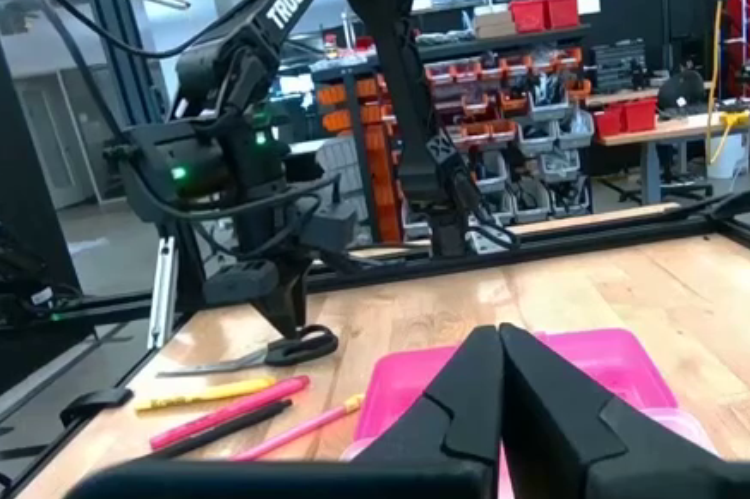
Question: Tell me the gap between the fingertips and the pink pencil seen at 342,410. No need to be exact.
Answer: Something like 15 inches.

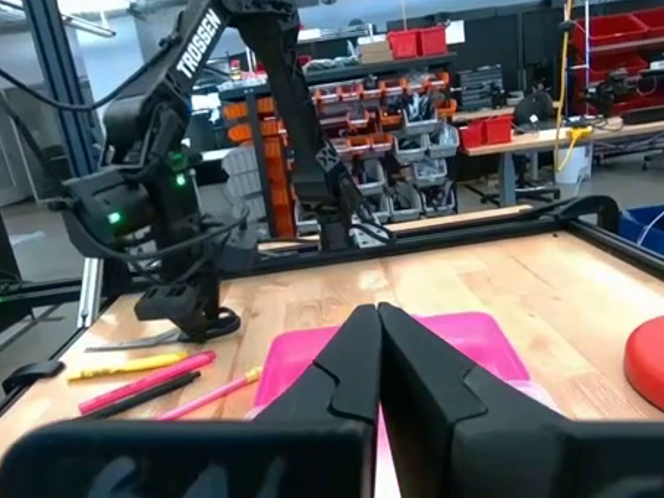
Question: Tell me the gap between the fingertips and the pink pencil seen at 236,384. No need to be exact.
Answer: Something like 15 inches.

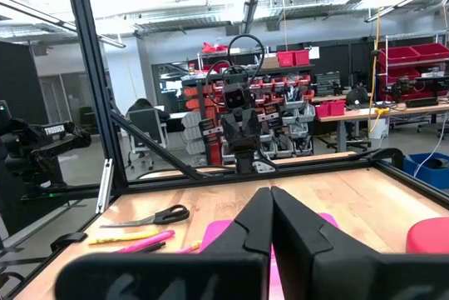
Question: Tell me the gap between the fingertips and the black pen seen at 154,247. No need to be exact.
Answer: Something like 17 inches.

